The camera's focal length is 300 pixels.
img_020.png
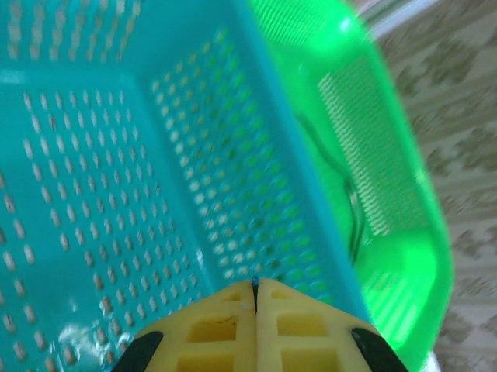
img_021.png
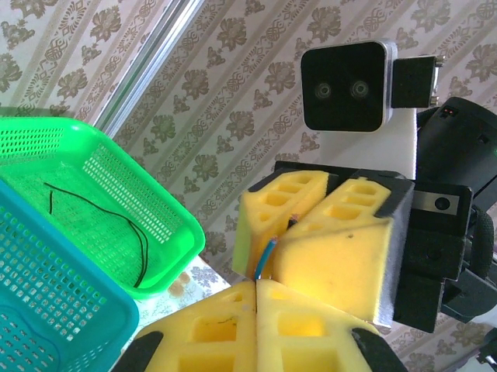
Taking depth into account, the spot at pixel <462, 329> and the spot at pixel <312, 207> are 731 millimeters apart.
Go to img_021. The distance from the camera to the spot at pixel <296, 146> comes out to 674 millimeters.
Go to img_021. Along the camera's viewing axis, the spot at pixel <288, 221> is 104 millimeters out.
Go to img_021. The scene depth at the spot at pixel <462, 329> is 636 millimeters.
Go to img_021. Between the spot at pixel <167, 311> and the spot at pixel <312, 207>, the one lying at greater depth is the spot at pixel <167, 311>.
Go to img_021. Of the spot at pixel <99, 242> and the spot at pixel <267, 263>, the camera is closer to the spot at pixel <267, 263>.
